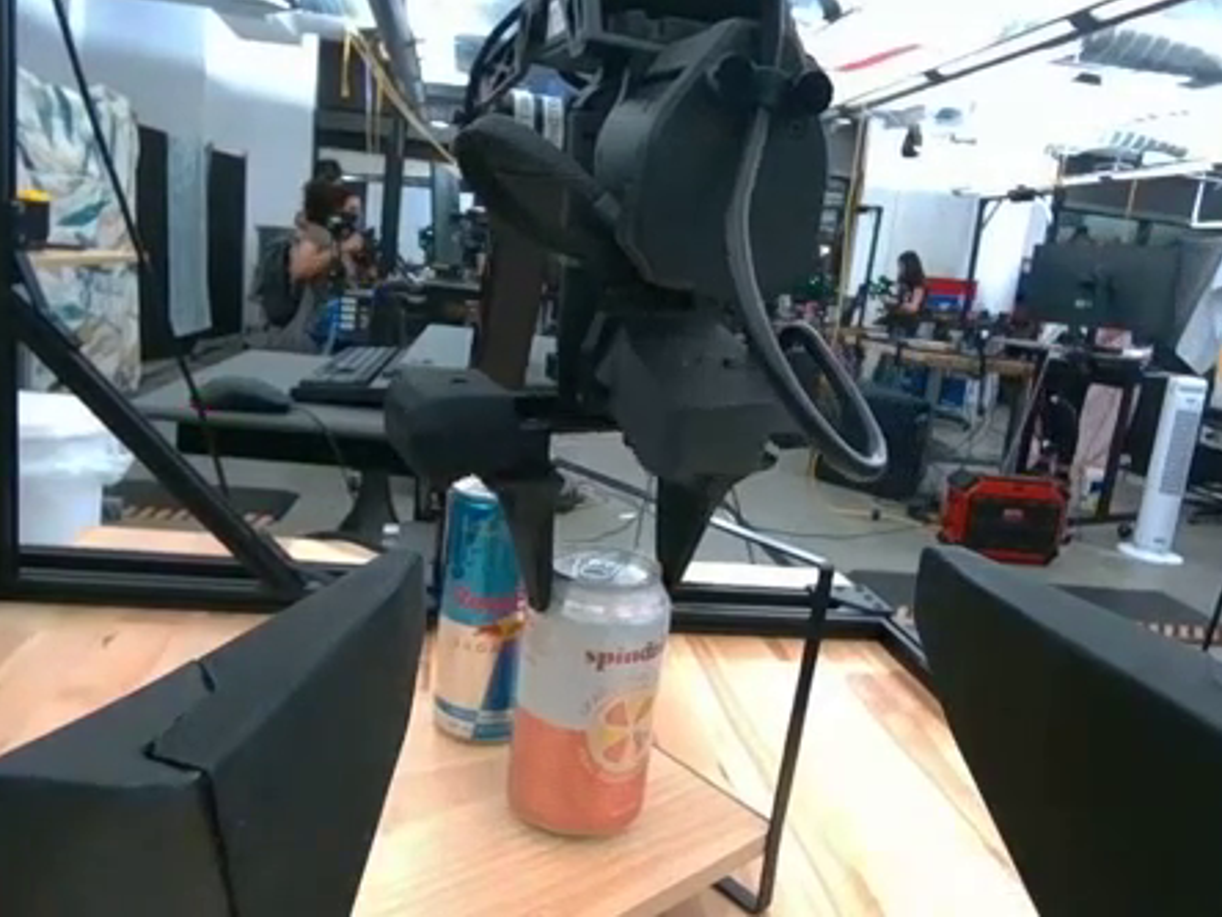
The physical length of the orange can comes to roughly 5.1 inches.
A gripper closing on the orange can needs an opening of about 2.4 inches.
From where the picture was taken, the orange can is about 14.9 inches away.
